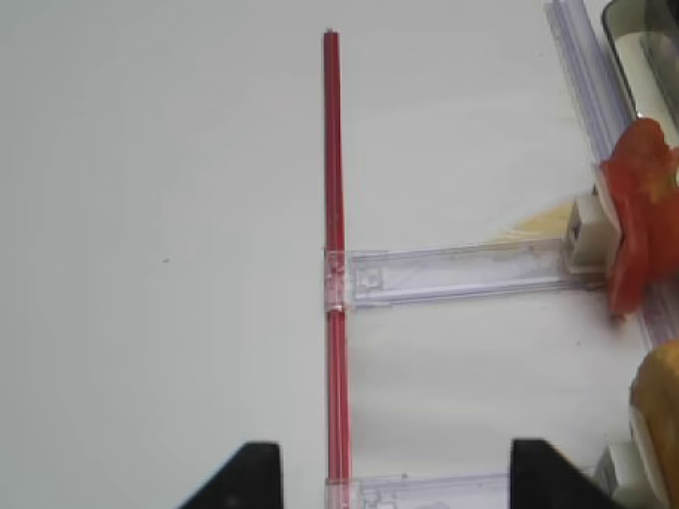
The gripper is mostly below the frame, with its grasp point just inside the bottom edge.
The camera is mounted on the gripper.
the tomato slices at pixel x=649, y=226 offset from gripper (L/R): 5.0 in right
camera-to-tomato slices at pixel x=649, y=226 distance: 14.0 in
